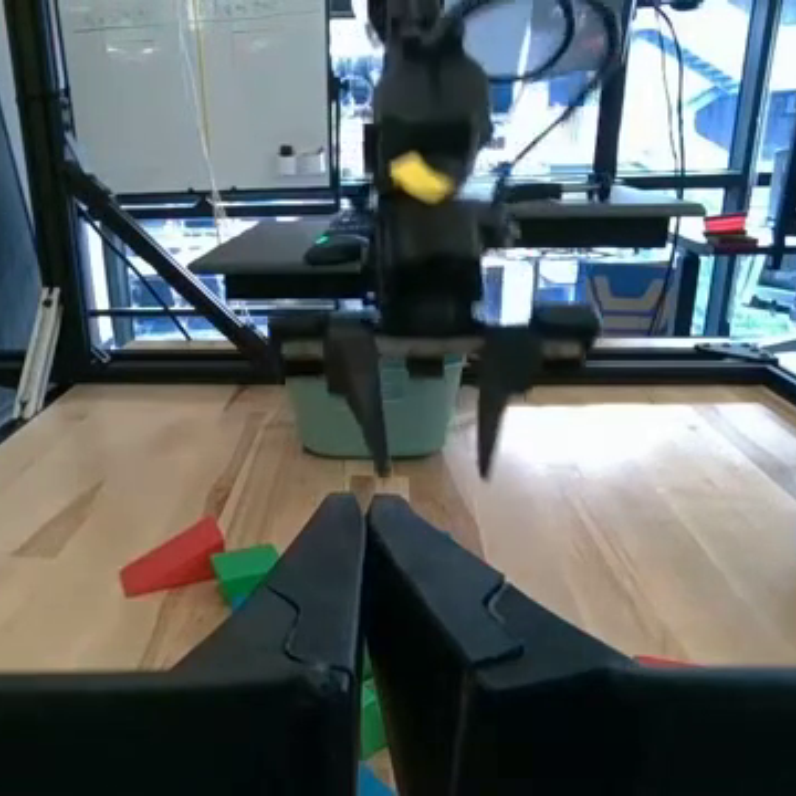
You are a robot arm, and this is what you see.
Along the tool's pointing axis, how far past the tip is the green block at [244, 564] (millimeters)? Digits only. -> 254
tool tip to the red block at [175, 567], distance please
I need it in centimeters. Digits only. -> 33.7
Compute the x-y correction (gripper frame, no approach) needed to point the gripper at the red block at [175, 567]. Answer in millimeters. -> left by 84, then down by 186
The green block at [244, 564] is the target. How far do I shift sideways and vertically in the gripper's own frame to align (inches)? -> left by 1.7, then down by 6.9
